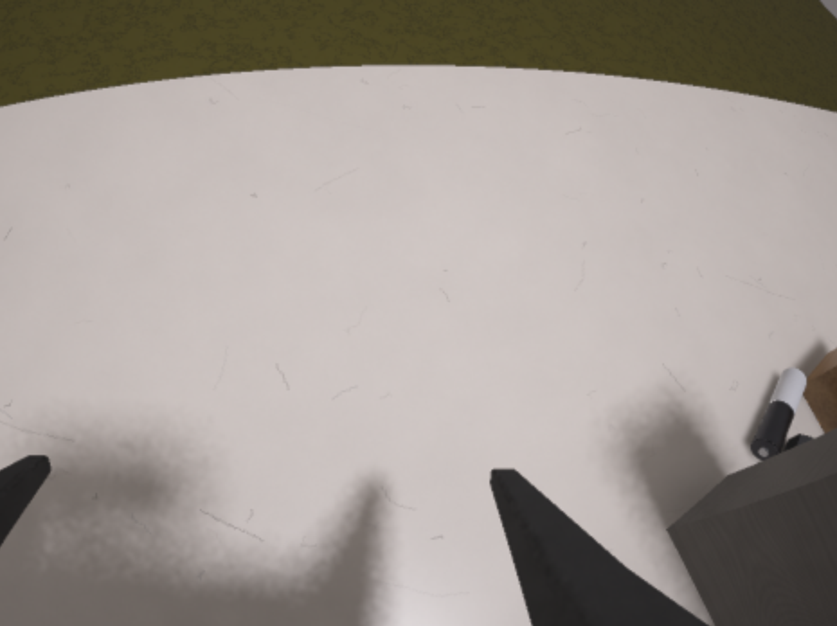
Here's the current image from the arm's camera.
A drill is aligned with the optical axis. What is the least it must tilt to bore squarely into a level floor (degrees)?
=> 32 degrees
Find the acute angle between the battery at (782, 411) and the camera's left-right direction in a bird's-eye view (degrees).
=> 47 degrees
